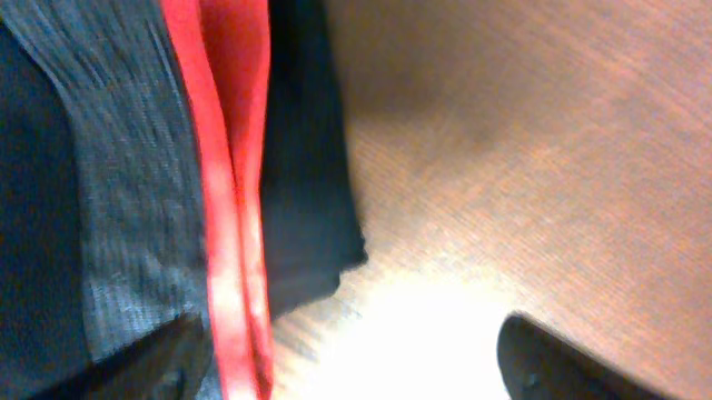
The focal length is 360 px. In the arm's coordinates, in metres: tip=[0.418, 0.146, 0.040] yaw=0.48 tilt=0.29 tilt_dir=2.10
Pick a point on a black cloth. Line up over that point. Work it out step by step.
Black cloth: pixel (309, 221)
Where the gripper would land: (354, 268)
Gap right in the image ≈ -0.018 m
Gap up in the image ≈ 0.020 m
Image right, in the arm's axes = (cos(yaw), sin(yaw)) = (cos(0.48), sin(0.48)) = (0.887, 0.462)
Image up, in the arm's axes = (-sin(yaw), cos(yaw)) = (-0.462, 0.887)
Move = gap right · image right + gap up · image up = -0.018 · (0.887, 0.462) + 0.020 · (-0.462, 0.887) = (-0.025, 0.009) m
New position = tip + move = (0.418, 0.146) + (-0.025, 0.009) = (0.393, 0.155) m
Length of the move = √((-0.025)² + 0.009²) = 0.027 m
Lined up before the move (within 0.02 m)? 0.027 ≥ 0.02, so no
